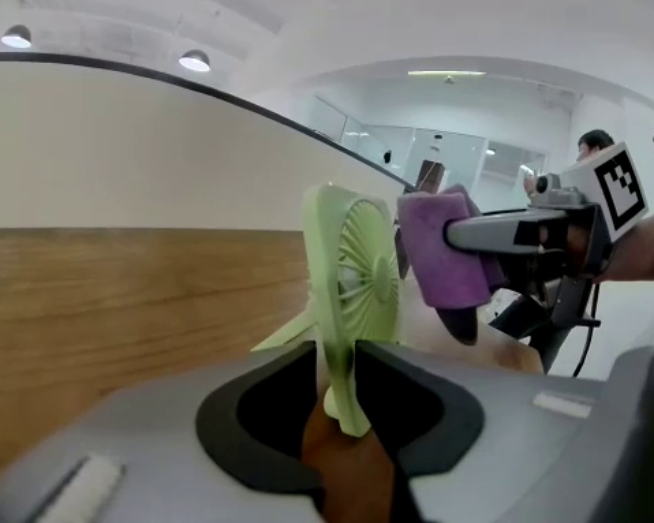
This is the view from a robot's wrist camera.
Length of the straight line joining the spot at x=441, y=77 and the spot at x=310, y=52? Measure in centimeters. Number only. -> 209.4
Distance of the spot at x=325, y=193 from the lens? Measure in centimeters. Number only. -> 10.3
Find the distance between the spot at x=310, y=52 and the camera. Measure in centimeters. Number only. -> 213.7
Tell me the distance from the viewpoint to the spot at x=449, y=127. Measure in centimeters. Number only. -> 268.4
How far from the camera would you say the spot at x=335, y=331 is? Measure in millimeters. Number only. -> 116
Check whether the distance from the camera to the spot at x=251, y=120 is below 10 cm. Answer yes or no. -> No.
